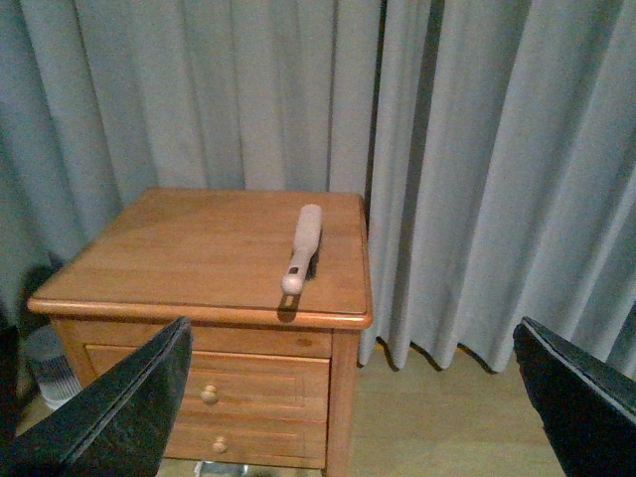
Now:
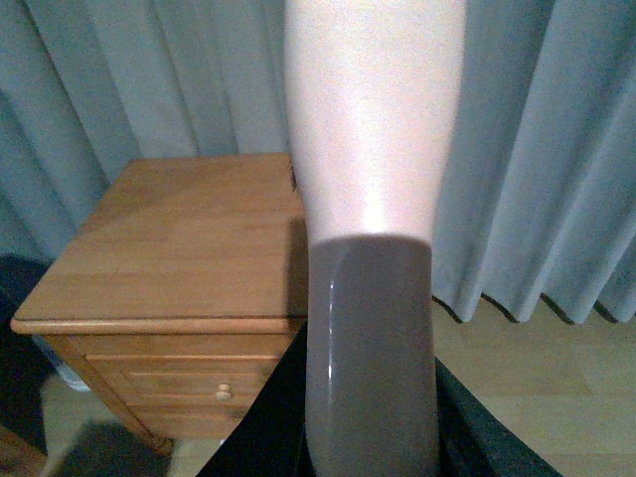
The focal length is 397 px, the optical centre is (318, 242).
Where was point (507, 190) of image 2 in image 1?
[478, 236]
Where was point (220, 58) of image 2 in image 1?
[238, 107]
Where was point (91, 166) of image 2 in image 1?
[112, 192]
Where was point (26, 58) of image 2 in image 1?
[78, 94]
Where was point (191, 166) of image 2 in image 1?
[201, 196]
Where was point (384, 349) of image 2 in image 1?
moved
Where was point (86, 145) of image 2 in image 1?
[111, 173]
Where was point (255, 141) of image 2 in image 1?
[260, 179]
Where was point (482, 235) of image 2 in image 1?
[458, 278]
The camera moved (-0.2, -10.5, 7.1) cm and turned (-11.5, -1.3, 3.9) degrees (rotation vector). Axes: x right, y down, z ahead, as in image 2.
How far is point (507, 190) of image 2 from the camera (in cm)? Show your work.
In image 1: (478, 236)
Lens distortion: small
Corrected for the turn = (478, 236) rotated by (11.5, 1.3, -3.9) degrees = (489, 143)
Parallax in y = 143 - 190 = -47 px
Pixels from centre = 143 - 242 = -99 px
Depth = (focal length * move down - pixels from centre * move ahead) / parallax = (397 * (-10.5) - (-99) * 7.1) / (-47) = (-4168.5 - (-702.9)) / (-47) = -3465.6 / (-47) = 73.7 cm
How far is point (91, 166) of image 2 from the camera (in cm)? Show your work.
In image 1: (112, 192)
Lens distortion: small
Corrected for the turn = (112, 192) rotated by (11.5, 1.3, -3.9) degrees = (109, 124)
Parallax in y = 124 - 166 = -42 px
Pixels from centre = 124 - 242 = -118 px
Depth = (focal length * move down - pixels from centre * move ahead) / parallax = (397 * (-10.5) - (-118) * 7.1) / (-42) = (-4168.5 - (-837.8)) / (-42) = -3330.7 / (-42) = 79.3 cm
